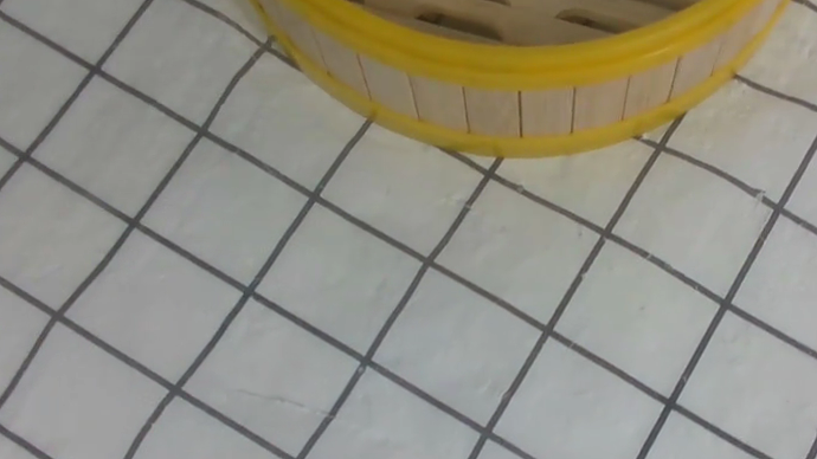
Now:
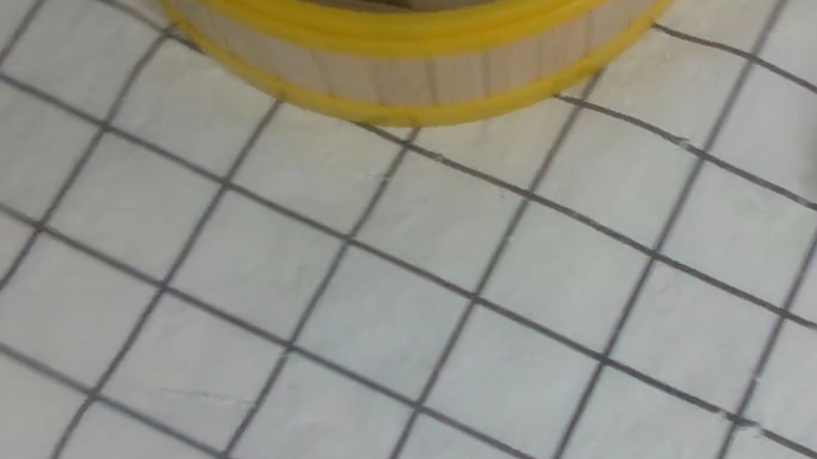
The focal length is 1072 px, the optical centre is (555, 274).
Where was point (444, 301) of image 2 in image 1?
[518, 330]
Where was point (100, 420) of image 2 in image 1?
[180, 415]
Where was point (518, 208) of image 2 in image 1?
[594, 246]
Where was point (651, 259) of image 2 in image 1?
[722, 308]
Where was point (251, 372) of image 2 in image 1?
[327, 382]
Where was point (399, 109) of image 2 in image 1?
[485, 138]
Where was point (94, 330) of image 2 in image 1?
[178, 330]
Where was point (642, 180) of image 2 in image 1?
[717, 228]
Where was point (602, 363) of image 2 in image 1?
[668, 408]
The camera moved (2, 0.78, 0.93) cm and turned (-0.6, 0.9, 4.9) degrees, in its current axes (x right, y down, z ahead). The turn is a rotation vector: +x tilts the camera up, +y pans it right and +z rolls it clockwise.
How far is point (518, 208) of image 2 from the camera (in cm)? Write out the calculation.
In image 1: (594, 246)
Lens distortion: small
Corrected for the turn = (594, 246) rotated by (0.6, -0.9, -4.9) degrees = (574, 232)
Parallax in x = 574 − 518 = 56 px
Pixels from centre = 574 − 555 = 19 px
Depth = (focal length × move right − pixels from centre × move ahead) ÷ parallax = (1072 × 2 − 19 × 0.93) ÷ 56 = (2144 − 17.67) ÷ 56 = 2126.33 ÷ 56 = 38.0 cm
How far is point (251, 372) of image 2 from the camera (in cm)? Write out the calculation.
In image 1: (327, 382)
Lens distortion: small
Corrected for the turn = (327, 382) rotated by (0.6, -0.9, -4.9) degrees = (319, 391)
Parallax in x = 319 − 251 = 68 px
Pixels from centre = 319 − 555 = -236 px
Depth = (focal length × move right − pixels from centre × move ahead) ÷ parallax = (1072 × 2 − (-236) × 0.93) ÷ 68 = (2144 − (-219.48)) ÷ 68 = 2363.48 ÷ 68 = 34.8 cm
